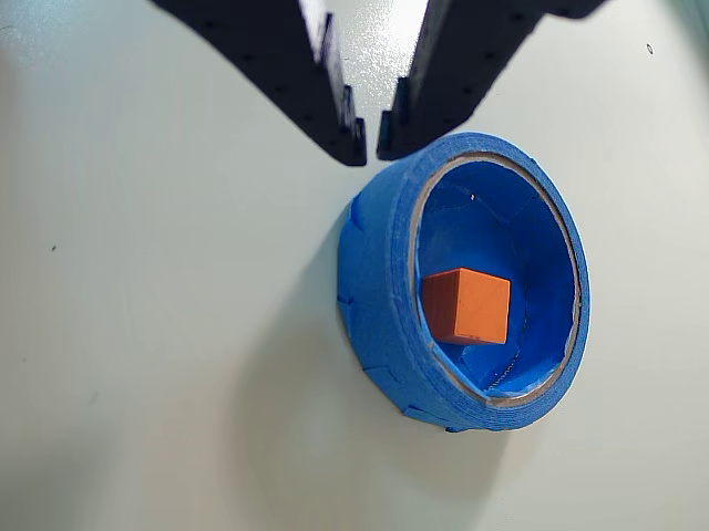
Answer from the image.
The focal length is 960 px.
depth from camera for the bin at pixel [382, 278]
Answer in millimeters.
Answer:
212 millimeters
Could you estimate how far the point at [546, 189] is from the camera? Answer in millimeters.
Answer:
251 millimeters
Tell me whether the point at [610, 144] is closer to the camera than the point at [166, 129].
Answer:
no
